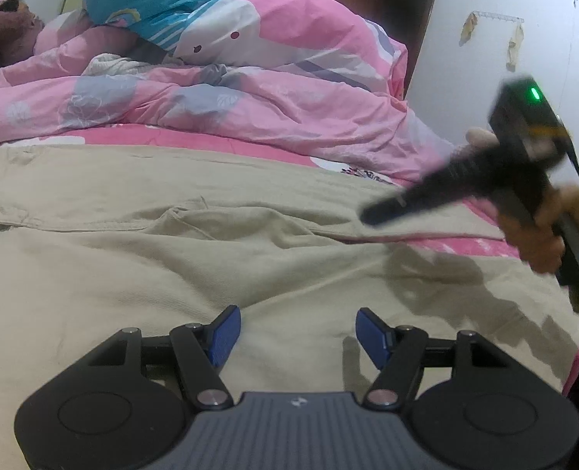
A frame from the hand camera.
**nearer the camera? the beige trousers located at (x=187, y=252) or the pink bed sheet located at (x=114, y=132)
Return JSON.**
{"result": "beige trousers"}

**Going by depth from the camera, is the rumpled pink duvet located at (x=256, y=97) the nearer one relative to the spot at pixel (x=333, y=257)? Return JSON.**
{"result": false}

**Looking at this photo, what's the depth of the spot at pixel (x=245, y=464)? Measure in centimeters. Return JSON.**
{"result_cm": 4.0}

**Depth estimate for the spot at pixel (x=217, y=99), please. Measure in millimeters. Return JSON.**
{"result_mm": 547}

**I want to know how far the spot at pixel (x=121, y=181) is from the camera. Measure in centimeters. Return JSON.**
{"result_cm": 24.1}

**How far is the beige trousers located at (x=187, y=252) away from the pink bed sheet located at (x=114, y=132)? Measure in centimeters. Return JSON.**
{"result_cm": 42.1}

